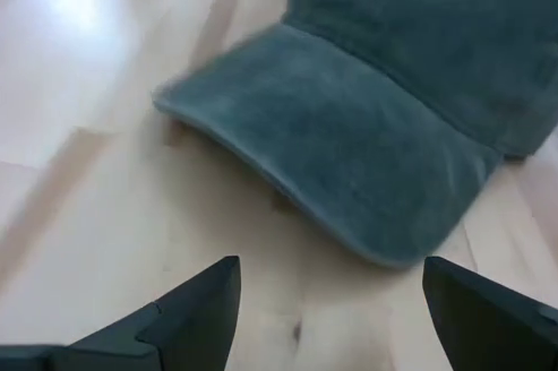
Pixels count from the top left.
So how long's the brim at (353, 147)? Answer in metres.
0.127 metres.

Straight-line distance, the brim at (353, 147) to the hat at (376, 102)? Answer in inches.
It's about 1.0 inches.

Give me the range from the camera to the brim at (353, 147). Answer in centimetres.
Looks like 13.2 centimetres.

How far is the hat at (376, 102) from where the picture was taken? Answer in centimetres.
I'd estimate 14.5 centimetres.

